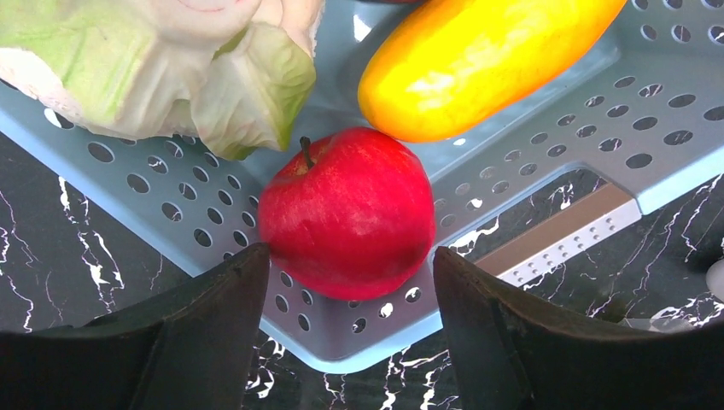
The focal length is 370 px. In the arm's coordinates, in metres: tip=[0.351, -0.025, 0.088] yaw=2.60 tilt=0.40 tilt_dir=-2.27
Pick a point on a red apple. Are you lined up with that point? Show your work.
Red apple: pixel (347, 213)
Going straight down, the gripper lands at: (349, 252)
Error right in the picture ≈ -0.001 m
Error up in the picture ≈ 0.021 m
Picture right, in the arm's axes = (cos(yaw), sin(yaw)) = (cos(2.60), sin(2.60)) = (-0.857, 0.516)
Picture up, in the arm's axes = (-sin(yaw), cos(yaw)) = (-0.516, -0.857)
Move = error right * picture right + error up * picture up = -0.001 * (-0.857, 0.516) + 0.021 * (-0.516, -0.857) = (-0.010, -0.019) m
New position = tip + move = (0.351, -0.025) + (-0.010, -0.019) = (0.341, -0.044) m
Length of the move = sqrt((-0.010)^2 + (-0.019)^2) = 0.021 m
Lined up (within 0.02 m)? 0.021 >= 0.02, so no
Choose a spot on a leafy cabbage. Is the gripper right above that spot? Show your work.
Leafy cabbage: pixel (171, 68)
Going straight down, the gripper lands at: (349, 252)
Error right in the picture ≈ -0.048 m
Error up in the picture ≈ 0.072 m
Picture right, in the arm's axes = (cos(yaw), sin(yaw)) = (cos(2.60), sin(2.60)) = (-0.857, 0.516)
Picture up, in the arm's axes = (-sin(yaw), cos(yaw)) = (-0.516, -0.857)
Move = error right * picture right + error up * picture up = -0.048 * (-0.857, 0.516) + 0.072 * (-0.516, -0.857) = (0.004, -0.086) m
New position = tip + move = (0.351, -0.025) + (0.004, -0.086) = (0.355, -0.111) m
Length of the move = sqrt(0.004^2 + (-0.086)^2) = 0.086 m
Lined up (within 0.02 m)? 0.086 >= 0.02, so no
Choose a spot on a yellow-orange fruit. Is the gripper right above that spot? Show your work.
Yellow-orange fruit: pixel (477, 59)
Going straight down, the gripper lands at: (349, 252)
Error right in the picture ≈ 0.046 m
Error up in the picture ≈ 0.072 m
Picture right, in the arm's axes = (cos(yaw), sin(yaw)) = (cos(2.60), sin(2.60)) = (-0.857, 0.516)
Picture up, in the arm's axes = (-sin(yaw), cos(yaw)) = (-0.516, -0.857)
Move = error right * picture right + error up * picture up = 0.046 * (-0.857, 0.516) + 0.072 * (-0.516, -0.857) = (-0.077, -0.038) m
New position = tip + move = (0.351, -0.025) + (-0.077, -0.038) = (0.274, -0.063) m
Length of the move = sqrt((-0.077)^2 + (-0.038)^2) = 0.086 m
Lined up (within 0.02 m)? 0.086 >= 0.02, so no
